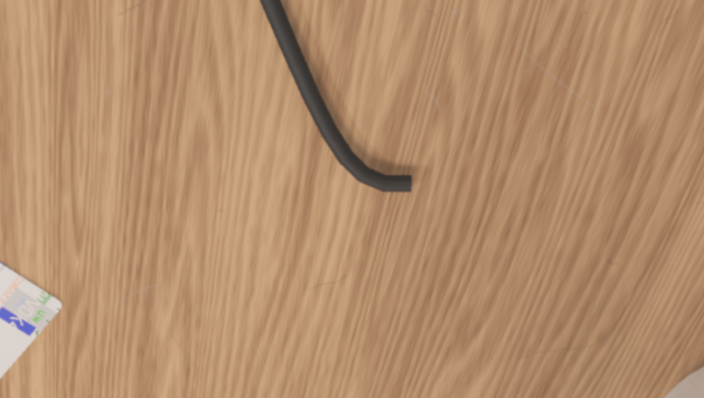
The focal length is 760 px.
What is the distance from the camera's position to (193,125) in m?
0.283

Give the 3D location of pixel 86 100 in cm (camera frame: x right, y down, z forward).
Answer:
(-9.7, -3.6, 27.9)

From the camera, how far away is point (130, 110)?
28.0 cm

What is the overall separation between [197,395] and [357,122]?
15.3cm

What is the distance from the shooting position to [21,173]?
0.958ft

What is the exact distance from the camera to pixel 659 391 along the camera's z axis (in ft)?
1.131

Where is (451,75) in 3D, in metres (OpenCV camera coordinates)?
(0.035, -0.043, 0.275)

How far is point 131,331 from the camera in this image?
1.077ft

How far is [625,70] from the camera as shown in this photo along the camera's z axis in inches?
10.83

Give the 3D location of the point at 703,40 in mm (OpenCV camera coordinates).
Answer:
(120, -54, 270)

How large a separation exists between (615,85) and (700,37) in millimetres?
31

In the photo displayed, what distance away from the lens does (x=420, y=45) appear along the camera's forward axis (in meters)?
0.270

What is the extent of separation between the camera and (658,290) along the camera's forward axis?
12.56 inches

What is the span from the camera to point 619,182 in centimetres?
29.6
